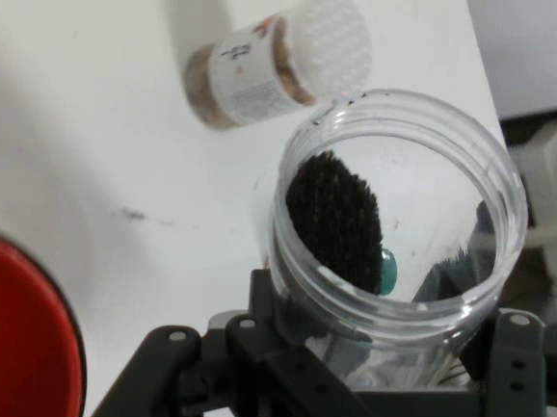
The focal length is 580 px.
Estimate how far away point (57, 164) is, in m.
0.353
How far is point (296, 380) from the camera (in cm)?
11.1
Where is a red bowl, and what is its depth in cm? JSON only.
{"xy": [16, 313], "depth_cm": 29.0}
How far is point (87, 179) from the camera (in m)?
0.367
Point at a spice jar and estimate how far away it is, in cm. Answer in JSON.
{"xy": [304, 57], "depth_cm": 34.7}
